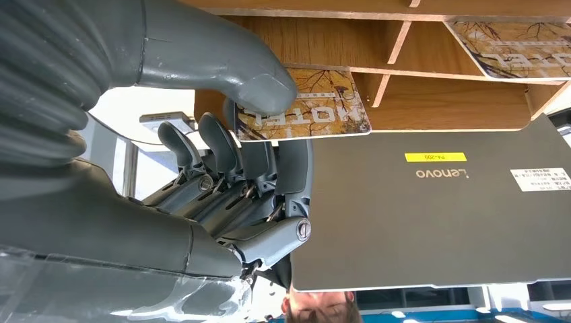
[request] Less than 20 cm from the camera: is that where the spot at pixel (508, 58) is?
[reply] yes
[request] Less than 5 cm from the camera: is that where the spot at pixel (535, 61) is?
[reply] no
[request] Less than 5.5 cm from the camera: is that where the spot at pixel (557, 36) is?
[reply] no
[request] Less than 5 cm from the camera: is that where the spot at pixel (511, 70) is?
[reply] no
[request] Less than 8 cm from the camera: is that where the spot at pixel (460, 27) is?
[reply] no
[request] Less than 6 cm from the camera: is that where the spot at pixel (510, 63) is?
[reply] no
